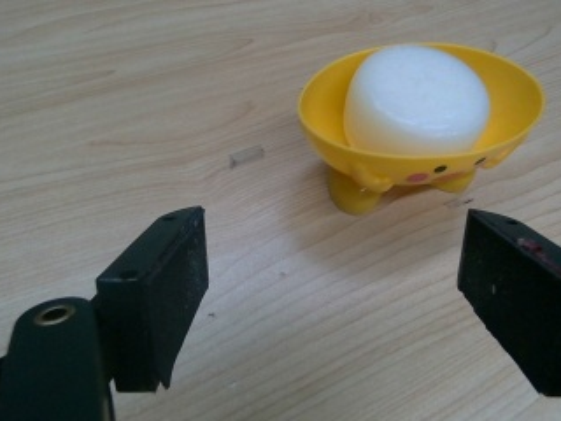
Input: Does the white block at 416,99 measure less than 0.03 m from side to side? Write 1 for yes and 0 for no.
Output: 0
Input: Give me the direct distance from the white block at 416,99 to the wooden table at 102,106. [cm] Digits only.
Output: 18.4
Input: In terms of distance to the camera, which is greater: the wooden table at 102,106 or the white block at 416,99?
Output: wooden table
